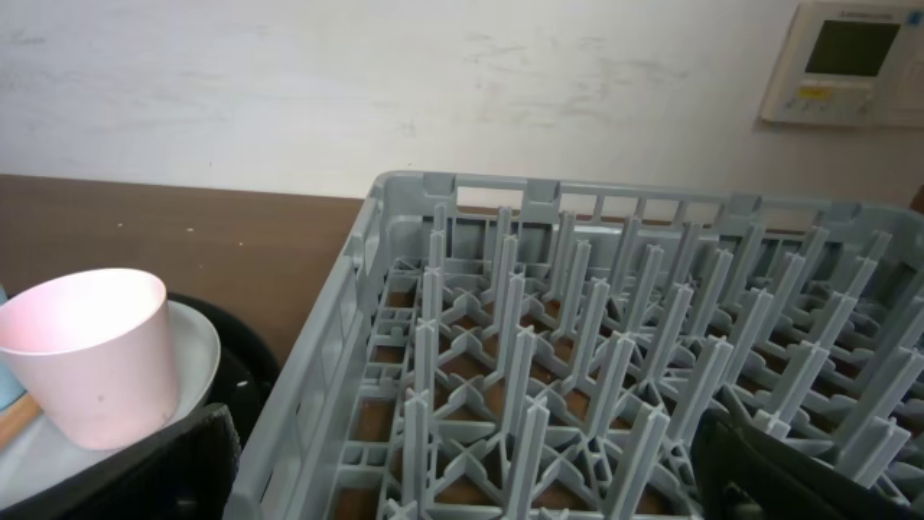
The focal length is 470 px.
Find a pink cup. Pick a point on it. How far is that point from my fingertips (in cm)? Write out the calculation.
Where the fingertips would meet: pixel (456, 430), depth ≈ 9.5 cm
Pink cup: pixel (96, 354), depth ≈ 23.3 cm
Ahead = object depth - fingertip depth = 23.3 - 9.5 = 13.8 cm
Right of the fingertips ≈ -18.2 cm
Down from the fingertips ≈ 1.4 cm
Total distance = sqrt(ahead^2 + right^2 + down^2) = sqrt(13.8^2 + (-18.2)^2 + 1.4^2) = 22.9 cm
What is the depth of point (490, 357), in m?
0.348
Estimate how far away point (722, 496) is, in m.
0.084
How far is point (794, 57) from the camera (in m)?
0.527
